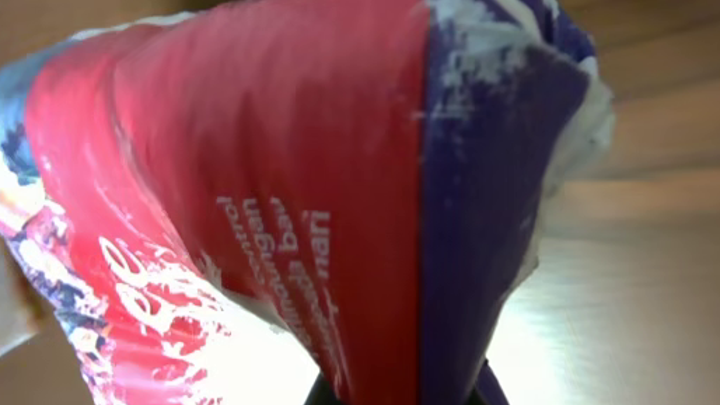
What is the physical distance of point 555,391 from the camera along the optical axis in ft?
0.584

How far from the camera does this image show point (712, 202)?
0.467 feet

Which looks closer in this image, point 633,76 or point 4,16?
point 633,76

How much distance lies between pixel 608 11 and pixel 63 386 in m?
0.296

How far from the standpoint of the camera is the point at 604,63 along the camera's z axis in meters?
0.137

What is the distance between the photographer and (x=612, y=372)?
0.170m

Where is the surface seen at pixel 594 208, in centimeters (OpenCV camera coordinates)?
(8.1, 0.2, 15.2)

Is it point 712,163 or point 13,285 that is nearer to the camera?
point 712,163

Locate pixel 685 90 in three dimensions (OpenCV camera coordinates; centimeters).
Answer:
(10.1, -3.5, 13.4)

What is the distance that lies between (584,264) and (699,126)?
5.8cm

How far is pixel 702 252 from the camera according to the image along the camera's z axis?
0.148m

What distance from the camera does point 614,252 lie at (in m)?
0.155

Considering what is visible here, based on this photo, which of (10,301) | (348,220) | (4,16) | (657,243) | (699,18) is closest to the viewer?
(348,220)

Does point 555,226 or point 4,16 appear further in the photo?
point 4,16

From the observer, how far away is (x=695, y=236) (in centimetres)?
14.7

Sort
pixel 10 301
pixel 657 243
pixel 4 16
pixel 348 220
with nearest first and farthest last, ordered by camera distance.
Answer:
pixel 348 220
pixel 657 243
pixel 4 16
pixel 10 301

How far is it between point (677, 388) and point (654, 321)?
31 millimetres

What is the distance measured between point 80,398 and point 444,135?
0.268 m

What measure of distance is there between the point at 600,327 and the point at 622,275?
0.073 ft

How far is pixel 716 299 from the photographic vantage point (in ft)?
0.499

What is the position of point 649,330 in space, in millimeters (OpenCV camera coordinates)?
(106, 47, 161)

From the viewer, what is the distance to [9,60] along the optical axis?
0.187 m

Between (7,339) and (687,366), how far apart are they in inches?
11.09
